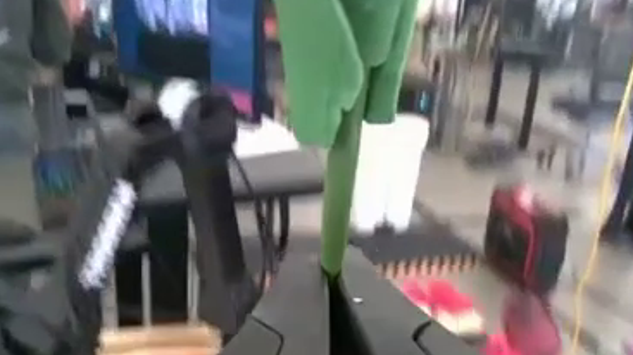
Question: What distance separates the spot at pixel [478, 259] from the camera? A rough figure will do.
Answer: 2.97 meters

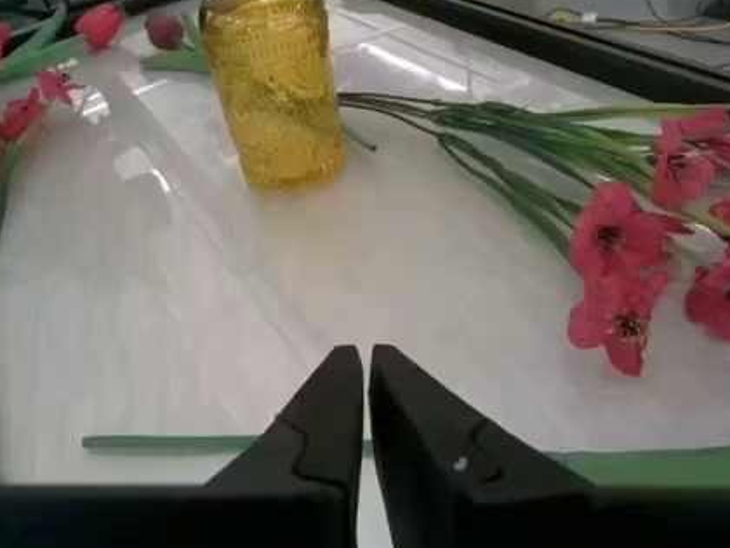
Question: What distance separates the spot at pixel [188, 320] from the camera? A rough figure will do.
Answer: 0.25 meters

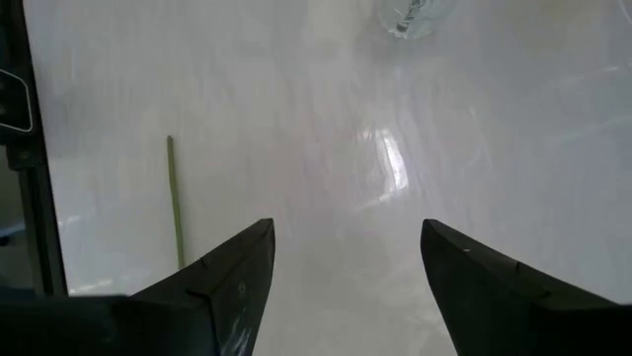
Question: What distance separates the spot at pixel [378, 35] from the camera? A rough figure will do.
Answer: 0.25 meters

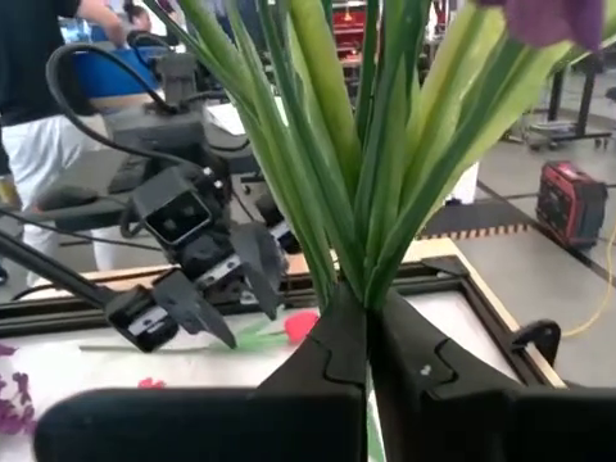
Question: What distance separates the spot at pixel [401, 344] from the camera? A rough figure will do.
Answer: 0.07 meters

